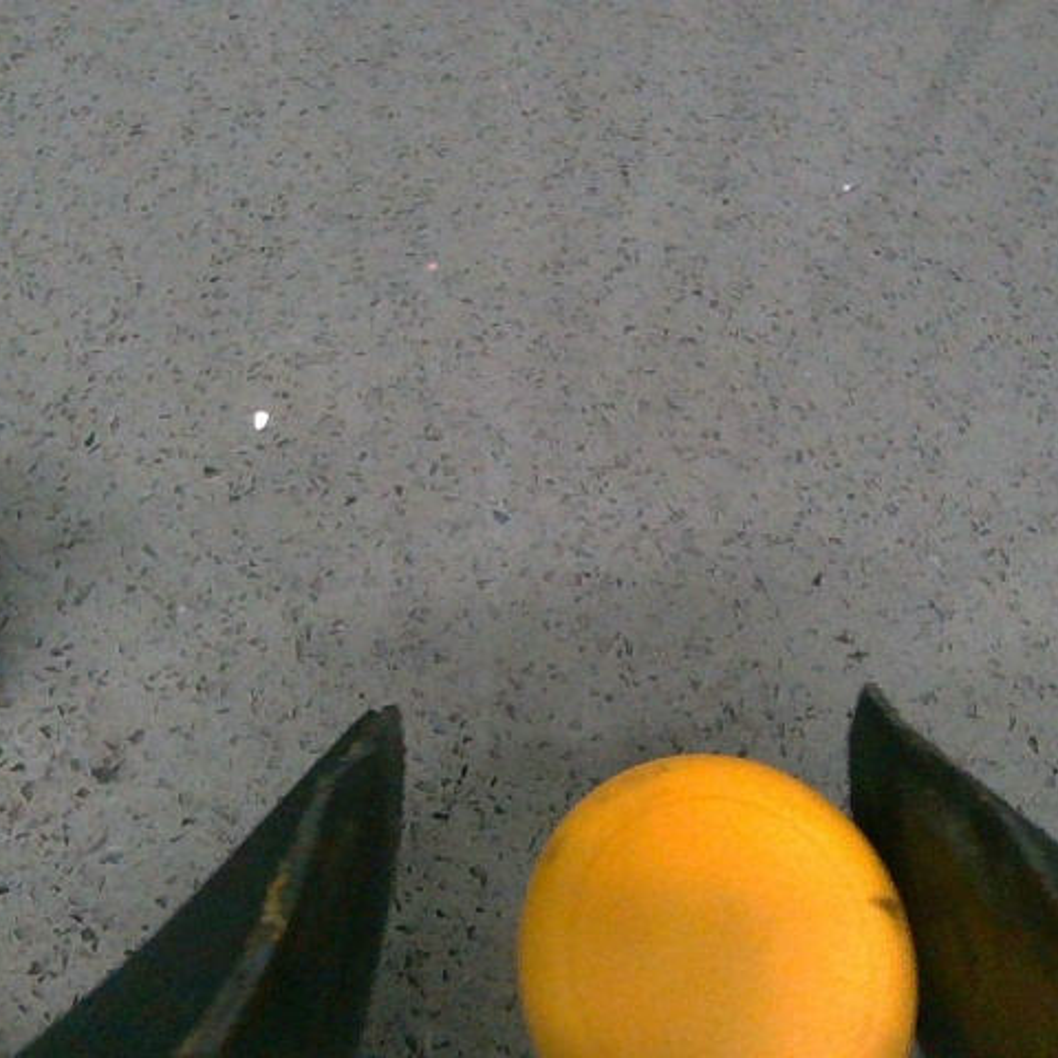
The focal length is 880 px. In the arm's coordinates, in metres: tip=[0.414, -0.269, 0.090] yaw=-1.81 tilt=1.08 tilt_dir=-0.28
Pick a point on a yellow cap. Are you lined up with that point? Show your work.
Yellow cap: at (717, 904)
Going straight down, the gripper lands at: (540, 851)
Error right in the image ≈ 0.006 m
Error up in the image ≈ -0.022 m
Image right, in the arm's axes = (cos(yaw), sin(yaw)) = (cos(-1.81), sin(-1.81)) = (-0.237, -0.972)
Image up, in the arm's axes = (-sin(yaw), cos(yaw)) = (0.972, -0.237)
Move = error right * image right + error up * image up = 0.006 * (-0.237, -0.972) + (-0.022) * (0.972, -0.237) = (-0.023, -0.001) m
Target = tip + move = (0.414, -0.269) + (-0.023, -0.001) = (0.391, -0.270) m
Distance to move = sqrt((-0.023)^2 + (-0.001)^2) = 0.023 m
Lined up (within 0.02 m)? 0.023 >= 0.02, so no
